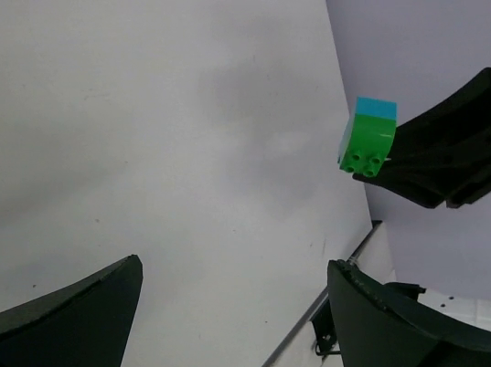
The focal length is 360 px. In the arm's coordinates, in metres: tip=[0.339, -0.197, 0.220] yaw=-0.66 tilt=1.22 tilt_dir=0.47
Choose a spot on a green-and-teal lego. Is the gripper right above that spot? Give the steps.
Green-and-teal lego: at (369, 132)
Going straight down, the gripper lands at: (42, 263)
Error right in the image ≈ 0.150 m
Error up in the image ≈ 0.104 m
Image right, in the arm's axes = (cos(yaw), sin(yaw)) = (cos(-0.66), sin(-0.66)) = (0.790, -0.613)
Image up, in the arm's axes = (-sin(yaw), cos(yaw)) = (0.613, 0.790)
Move = error right × image right + error up × image up = 0.150 × (0.790, -0.613) + 0.104 × (0.613, 0.790) = (0.182, -0.010) m
Target = tip + move = (0.339, -0.197) + (0.182, -0.010) = (0.521, -0.207) m
Length of the move = √(0.182² + (-0.010)²) = 0.182 m
Lined up (within 0.02 m)? 0.182 ≥ 0.02, so no
